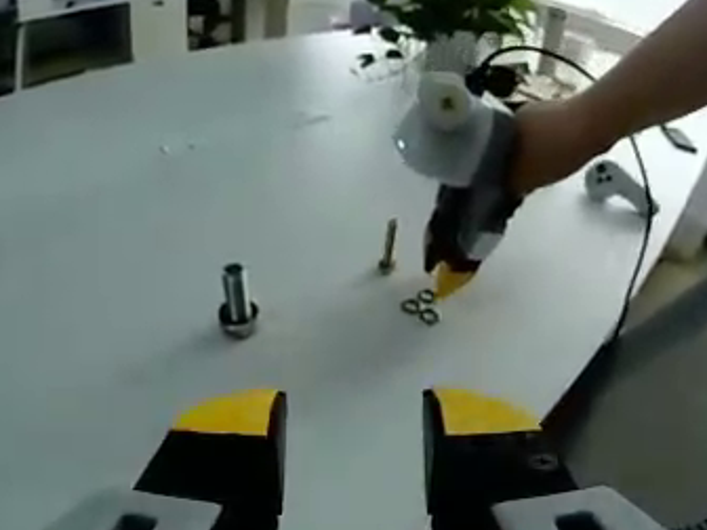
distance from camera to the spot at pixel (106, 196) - 0.509 m
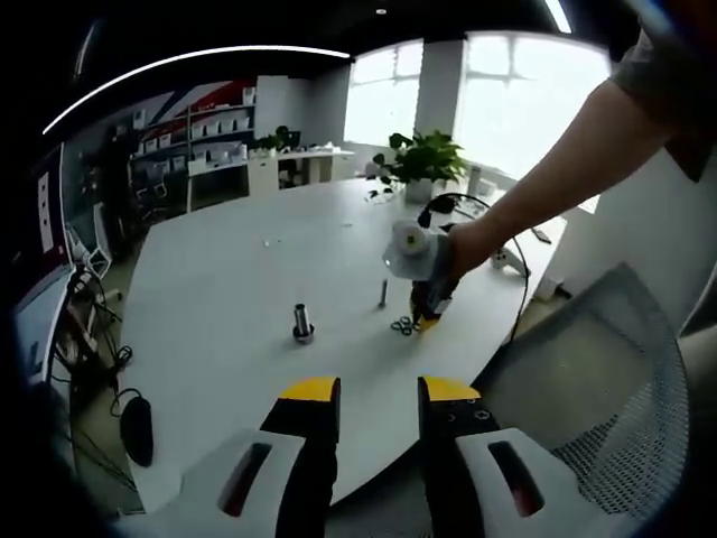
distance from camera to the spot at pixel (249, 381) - 0.272 m
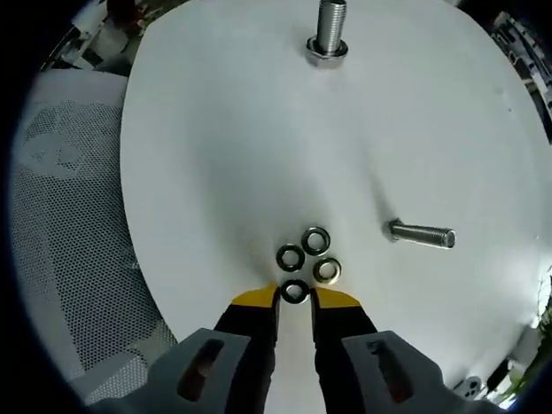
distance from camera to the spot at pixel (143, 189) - 0.137 m
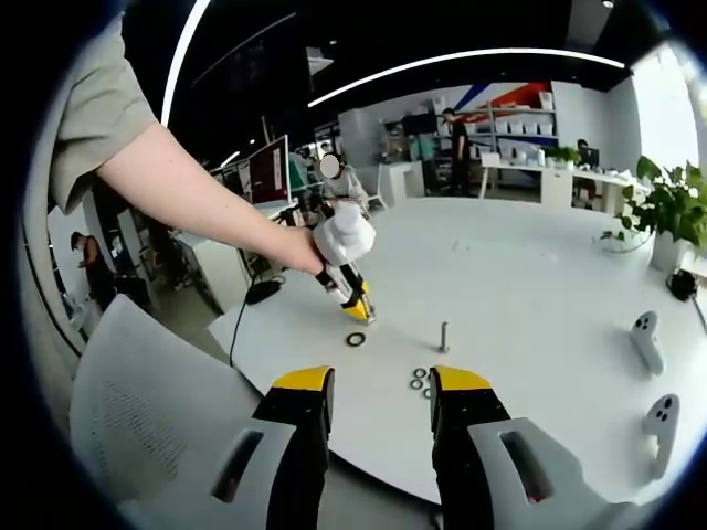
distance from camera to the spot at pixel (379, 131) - 4.976 m
